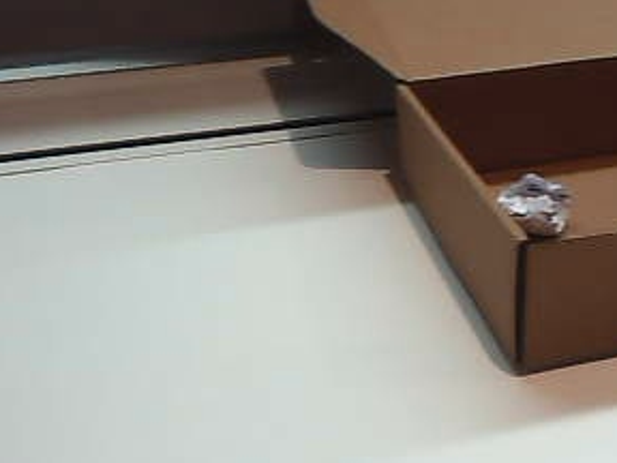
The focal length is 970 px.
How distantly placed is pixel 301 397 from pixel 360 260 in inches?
4.23

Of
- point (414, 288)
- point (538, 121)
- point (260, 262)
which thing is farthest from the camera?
point (538, 121)

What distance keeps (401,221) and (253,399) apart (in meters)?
0.155

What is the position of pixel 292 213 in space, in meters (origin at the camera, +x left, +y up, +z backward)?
(0.008, 0.010, -0.533)

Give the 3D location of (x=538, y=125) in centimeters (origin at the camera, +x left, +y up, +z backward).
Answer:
(-13.1, 6.1, -54.6)

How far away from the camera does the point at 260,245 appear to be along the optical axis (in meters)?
0.505

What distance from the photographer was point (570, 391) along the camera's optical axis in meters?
0.378

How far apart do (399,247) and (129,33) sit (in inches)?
13.03

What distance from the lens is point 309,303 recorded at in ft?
1.488

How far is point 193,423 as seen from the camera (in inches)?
15.24

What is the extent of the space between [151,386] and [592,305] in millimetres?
182

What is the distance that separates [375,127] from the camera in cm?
62.4

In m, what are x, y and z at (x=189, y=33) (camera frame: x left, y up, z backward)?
(0.085, 0.144, -0.736)

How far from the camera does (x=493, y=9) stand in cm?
59.6

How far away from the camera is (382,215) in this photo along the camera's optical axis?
522mm

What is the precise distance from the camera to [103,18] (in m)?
0.723

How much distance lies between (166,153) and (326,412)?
275 mm

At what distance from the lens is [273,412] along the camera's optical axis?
387mm

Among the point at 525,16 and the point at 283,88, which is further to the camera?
the point at 283,88

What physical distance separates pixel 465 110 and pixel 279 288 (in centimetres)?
15.4

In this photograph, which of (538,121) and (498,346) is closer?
(498,346)

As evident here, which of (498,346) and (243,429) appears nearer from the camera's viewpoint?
(243,429)

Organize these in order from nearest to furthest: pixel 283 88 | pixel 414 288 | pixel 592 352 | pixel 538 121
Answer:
pixel 592 352 < pixel 414 288 < pixel 538 121 < pixel 283 88
